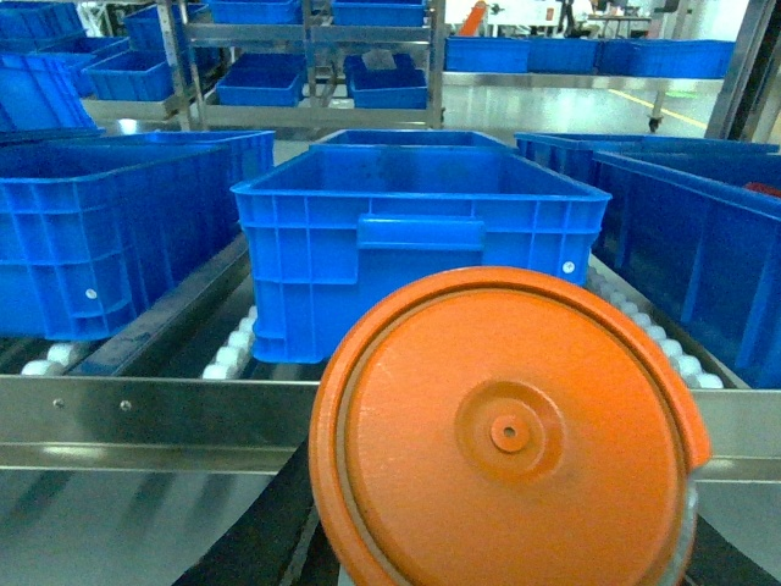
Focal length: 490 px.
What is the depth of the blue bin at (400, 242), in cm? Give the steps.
Actual size ≈ 29.8 cm
Endpoints: (252, 261), (601, 217)
Size in the image = sqrt((601 - 252)^2 + (261 - 217)^2) = 352 px
Depth = focal length * actual size / size in the image = 490 * 29.8 / 352 = 41.5 cm
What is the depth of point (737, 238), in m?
0.450
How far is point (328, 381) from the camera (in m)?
0.065
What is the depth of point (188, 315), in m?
0.538
